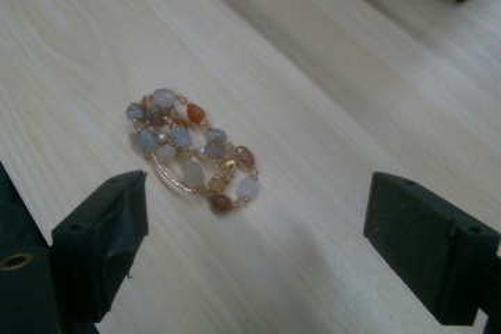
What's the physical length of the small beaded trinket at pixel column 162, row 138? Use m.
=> 0.069
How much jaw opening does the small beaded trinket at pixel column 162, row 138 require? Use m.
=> 0.034
